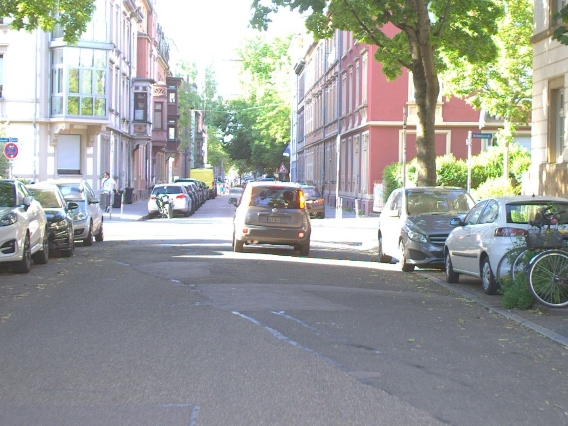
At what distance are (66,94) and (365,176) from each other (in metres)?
15.5

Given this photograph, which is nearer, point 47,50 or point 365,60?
point 47,50

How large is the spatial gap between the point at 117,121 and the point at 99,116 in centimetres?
99

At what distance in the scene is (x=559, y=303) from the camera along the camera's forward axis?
16.5 m

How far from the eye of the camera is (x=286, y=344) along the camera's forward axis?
41.2 feet

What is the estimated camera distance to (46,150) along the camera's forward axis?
197 ft

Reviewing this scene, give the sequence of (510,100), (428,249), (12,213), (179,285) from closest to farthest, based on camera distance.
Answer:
(179,285), (12,213), (428,249), (510,100)

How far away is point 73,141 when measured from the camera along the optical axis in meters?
60.9

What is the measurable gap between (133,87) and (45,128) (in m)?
14.0

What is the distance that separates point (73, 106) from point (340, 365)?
166ft

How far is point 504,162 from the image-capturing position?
53.7 m

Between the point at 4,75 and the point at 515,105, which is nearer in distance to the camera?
the point at 515,105

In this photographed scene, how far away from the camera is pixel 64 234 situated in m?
26.3

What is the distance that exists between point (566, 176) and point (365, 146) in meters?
35.5

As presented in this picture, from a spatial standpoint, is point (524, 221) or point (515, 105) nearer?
point (524, 221)

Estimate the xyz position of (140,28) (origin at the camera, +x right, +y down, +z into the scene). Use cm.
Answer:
(-837, -1066, 7923)

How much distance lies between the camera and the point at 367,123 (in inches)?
2556

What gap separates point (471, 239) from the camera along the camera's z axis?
69.6 ft

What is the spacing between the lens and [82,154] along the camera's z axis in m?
61.2

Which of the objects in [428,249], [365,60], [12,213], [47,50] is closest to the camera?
[12,213]

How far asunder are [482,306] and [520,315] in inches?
43.7

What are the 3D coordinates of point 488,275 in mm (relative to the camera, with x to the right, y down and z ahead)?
(3050, 932, 20289)

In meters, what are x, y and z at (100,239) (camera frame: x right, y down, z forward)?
(-4.28, 0.61, 31.79)
